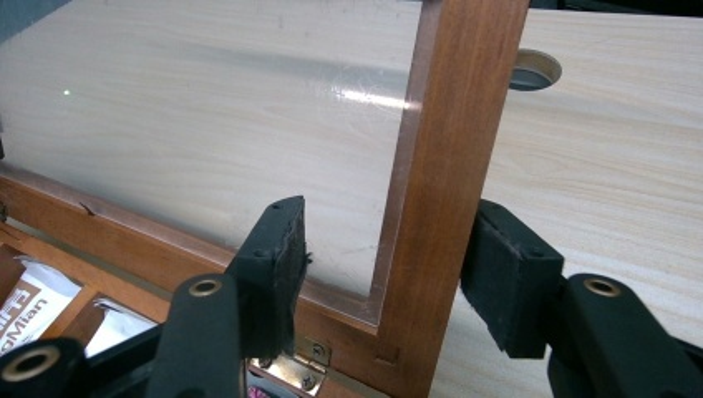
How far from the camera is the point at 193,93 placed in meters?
0.295

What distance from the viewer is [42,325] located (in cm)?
14.9

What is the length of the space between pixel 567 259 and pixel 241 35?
12.76 inches

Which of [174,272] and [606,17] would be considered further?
[606,17]

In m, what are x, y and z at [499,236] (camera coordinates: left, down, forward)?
(-0.033, 0.008, 0.078)

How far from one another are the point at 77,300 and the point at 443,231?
14.0cm

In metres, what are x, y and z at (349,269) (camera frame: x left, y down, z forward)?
(0.000, 0.035, 0.184)

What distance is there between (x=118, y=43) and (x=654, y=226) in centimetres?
46.5

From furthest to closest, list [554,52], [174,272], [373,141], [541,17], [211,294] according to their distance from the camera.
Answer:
[541,17] → [554,52] → [373,141] → [174,272] → [211,294]

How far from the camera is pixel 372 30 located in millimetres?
311

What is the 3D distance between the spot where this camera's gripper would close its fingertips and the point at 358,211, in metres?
0.091

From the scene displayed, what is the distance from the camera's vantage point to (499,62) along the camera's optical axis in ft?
0.223

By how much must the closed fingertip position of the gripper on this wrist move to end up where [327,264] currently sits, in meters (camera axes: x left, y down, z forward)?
(0.021, 0.025, 0.075)

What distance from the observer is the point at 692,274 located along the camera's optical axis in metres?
0.159

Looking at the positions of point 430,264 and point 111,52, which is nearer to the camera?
point 430,264

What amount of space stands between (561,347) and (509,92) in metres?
0.212

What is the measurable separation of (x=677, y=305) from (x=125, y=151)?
1.102ft

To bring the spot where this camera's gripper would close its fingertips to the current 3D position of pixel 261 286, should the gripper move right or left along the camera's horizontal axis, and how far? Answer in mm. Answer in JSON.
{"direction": "left", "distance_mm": 27}

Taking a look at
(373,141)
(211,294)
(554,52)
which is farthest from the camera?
(554,52)

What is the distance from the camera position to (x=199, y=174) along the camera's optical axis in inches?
9.37

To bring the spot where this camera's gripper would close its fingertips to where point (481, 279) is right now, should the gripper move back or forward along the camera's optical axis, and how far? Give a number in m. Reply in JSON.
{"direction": "back", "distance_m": 0.028}

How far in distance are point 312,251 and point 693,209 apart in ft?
0.629

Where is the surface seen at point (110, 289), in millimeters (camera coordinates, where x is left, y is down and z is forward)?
(92, 34, 137)

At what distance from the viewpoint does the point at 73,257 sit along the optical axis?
14.9 cm

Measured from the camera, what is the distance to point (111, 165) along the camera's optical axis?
258 millimetres

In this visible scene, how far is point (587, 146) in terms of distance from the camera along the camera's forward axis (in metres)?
0.208

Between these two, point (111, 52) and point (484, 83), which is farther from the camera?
point (111, 52)
